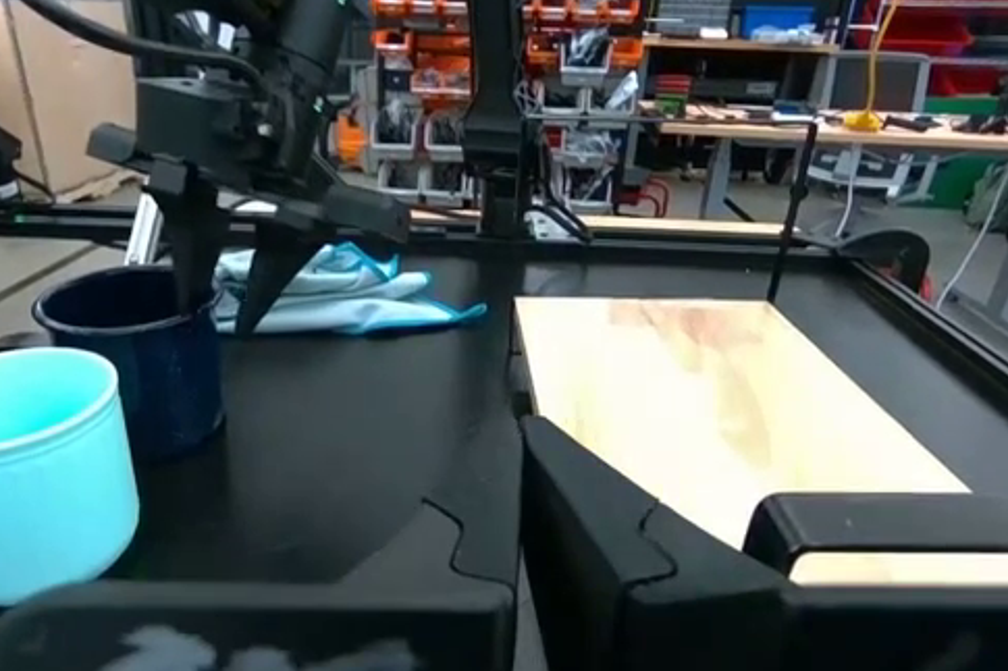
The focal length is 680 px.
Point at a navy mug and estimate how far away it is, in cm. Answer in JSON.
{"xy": [121, 335], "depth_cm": 34.8}
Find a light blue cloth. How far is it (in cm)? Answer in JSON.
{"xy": [352, 296], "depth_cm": 57.2}
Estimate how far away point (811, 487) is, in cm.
31.2
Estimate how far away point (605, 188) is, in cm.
269.0
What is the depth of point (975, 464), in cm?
41.4
